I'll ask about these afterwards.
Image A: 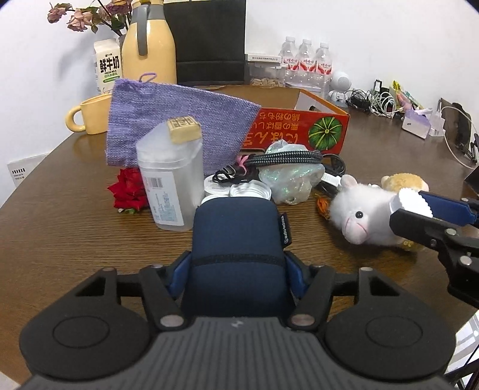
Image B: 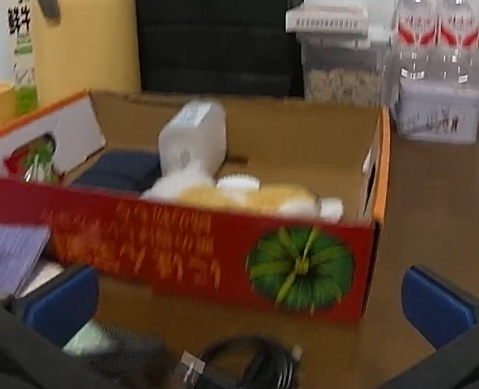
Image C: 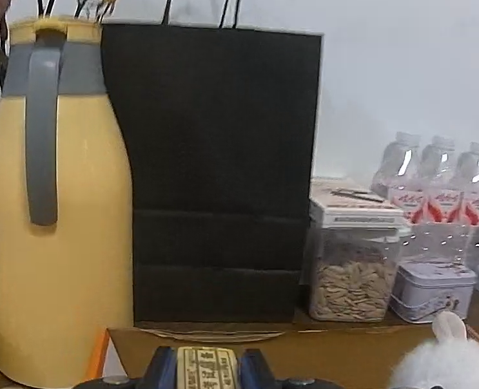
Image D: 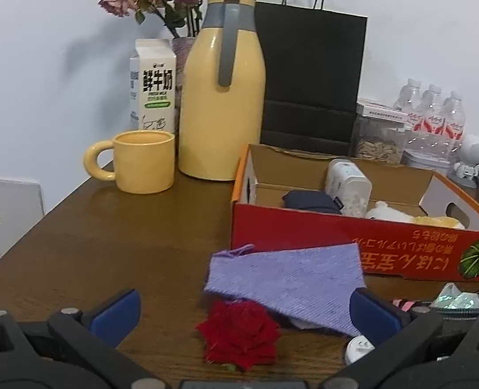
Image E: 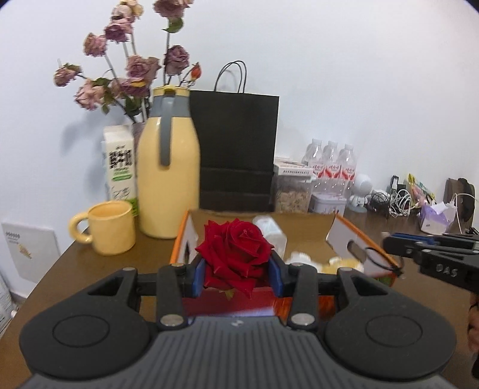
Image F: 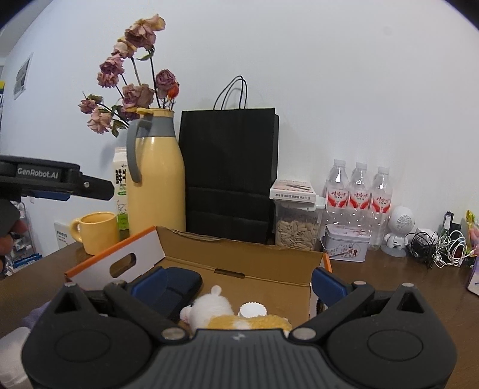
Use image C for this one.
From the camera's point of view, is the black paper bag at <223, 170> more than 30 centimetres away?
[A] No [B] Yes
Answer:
B
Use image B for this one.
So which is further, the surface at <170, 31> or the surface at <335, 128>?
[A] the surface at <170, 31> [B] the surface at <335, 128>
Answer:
A
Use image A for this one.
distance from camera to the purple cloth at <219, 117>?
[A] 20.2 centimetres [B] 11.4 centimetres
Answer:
A
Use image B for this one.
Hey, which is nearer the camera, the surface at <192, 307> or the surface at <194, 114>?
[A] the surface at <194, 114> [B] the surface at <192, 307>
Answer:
B
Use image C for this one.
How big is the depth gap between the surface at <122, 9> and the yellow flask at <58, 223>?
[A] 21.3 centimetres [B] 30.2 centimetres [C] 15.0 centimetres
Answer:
A
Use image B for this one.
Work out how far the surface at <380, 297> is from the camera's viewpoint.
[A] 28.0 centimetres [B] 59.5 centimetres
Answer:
A
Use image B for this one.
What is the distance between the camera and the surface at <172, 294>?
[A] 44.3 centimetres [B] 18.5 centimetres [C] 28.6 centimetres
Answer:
C
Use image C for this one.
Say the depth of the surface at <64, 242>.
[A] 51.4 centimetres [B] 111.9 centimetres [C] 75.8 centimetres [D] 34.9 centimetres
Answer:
D
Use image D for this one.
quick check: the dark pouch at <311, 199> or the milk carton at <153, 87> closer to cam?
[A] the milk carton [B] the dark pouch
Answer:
B
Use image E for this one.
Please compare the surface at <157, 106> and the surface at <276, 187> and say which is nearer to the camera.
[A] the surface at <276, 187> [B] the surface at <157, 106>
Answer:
B
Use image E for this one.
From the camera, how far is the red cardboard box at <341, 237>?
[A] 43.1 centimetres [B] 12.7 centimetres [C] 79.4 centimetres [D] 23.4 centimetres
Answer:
A
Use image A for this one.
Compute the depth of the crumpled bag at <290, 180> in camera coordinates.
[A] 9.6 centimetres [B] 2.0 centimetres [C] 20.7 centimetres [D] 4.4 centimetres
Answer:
C
